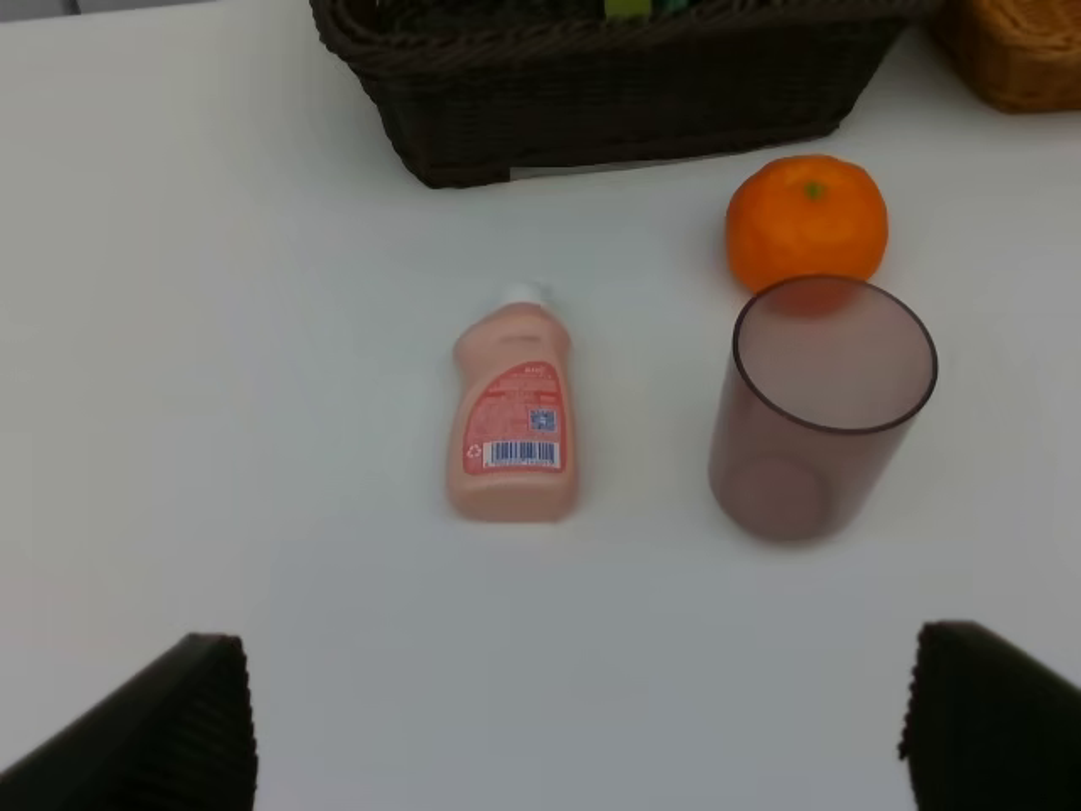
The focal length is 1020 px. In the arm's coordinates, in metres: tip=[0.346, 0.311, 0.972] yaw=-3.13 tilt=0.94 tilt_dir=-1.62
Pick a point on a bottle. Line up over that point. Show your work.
Bottle: pixel (510, 431)
Spot straight below the gripper: below the picture
Error right in the picture ≈ 0.003 m
Error up in the picture ≈ 0.171 m
Picture right, in the arm's axes = (cos(yaw), sin(yaw)) = (cos(-3.13), sin(-3.13)) = (-1.000, -0.012)
Picture up, in the arm's axes = (-sin(yaw), cos(yaw)) = (0.012, -1.000)
Move = error right · picture right + error up · picture up = 0.003 · (-1.000, -0.012) + 0.171 · (0.012, -1.000) = (-0.001, -0.171) m
New position = tip + move = (0.346, 0.311) + (-0.001, -0.171) = (0.345, 0.140) m
Length of the move = √((-0.001)² + (-0.171)²) = 0.171 m
Lined up before the move (within 0.02 m)? 0.171 ≥ 0.02, so no
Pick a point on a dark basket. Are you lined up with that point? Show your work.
Dark basket: pixel (592, 102)
Spot straight below the gripper: below the picture
Error right in the picture ≈ 0.040 m
Error up in the picture ≈ 0.350 m
Picture right, in the arm's axes = (cos(yaw), sin(yaw)) = (cos(-3.13), sin(-3.13)) = (-1.000, -0.012)
Picture up, in the arm's axes = (-sin(yaw), cos(yaw)) = (0.012, -1.000)
Move = error right · picture right + error up · picture up = 0.040 · (-1.000, -0.012) + 0.350 · (0.012, -1.000) = (-0.036, -0.350) m
New position = tip + move = (0.346, 0.311) + (-0.036, -0.350) = (0.310, -0.039) m
Length of the move = √((-0.036)² + (-0.350)²) = 0.352 m
Lined up (within 0.02 m)? 0.352 ≥ 0.02, so no
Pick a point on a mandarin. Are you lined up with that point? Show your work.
Mandarin: pixel (806, 222)
Spot straight below the gripper: below the picture
Error right in the picture ≈ 0.133 m
Error up in the picture ≈ 0.271 m
Picture right, in the arm's axes = (cos(yaw), sin(yaw)) = (cos(-3.13), sin(-3.13)) = (-1.000, -0.012)
Picture up, in the arm's axes = (-sin(yaw), cos(yaw)) = (0.012, -1.000)
Move = error right · picture right + error up · picture up = 0.133 · (-1.000, -0.012) + 0.271 · (0.012, -1.000) = (-0.130, -0.273) m
New position = tip + move = (0.346, 0.311) + (-0.130, -0.273) = (0.216, 0.038) m
Length of the move = √((-0.130)² + (-0.273)²) = 0.302 m
Lined up (within 0.02 m)? 0.302 ≥ 0.02, so no
